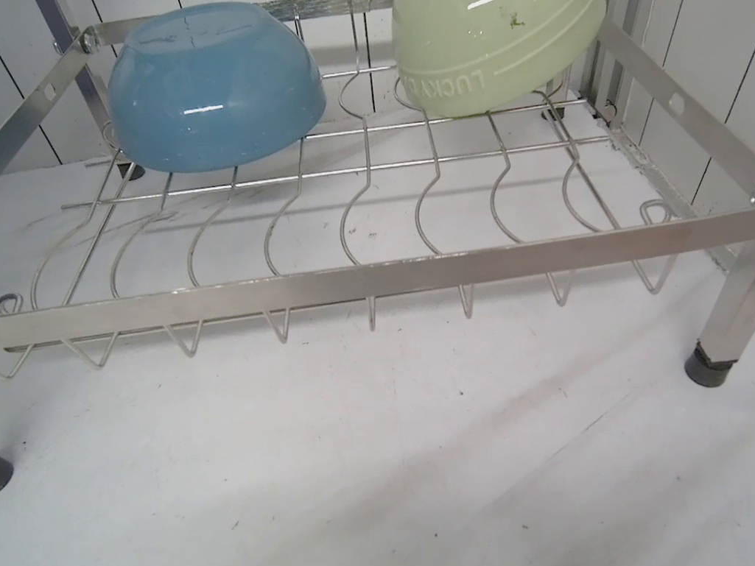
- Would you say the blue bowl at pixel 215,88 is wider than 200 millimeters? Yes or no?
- no
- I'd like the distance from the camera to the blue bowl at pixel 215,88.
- 233 millimeters
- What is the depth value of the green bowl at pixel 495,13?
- 222 millimeters
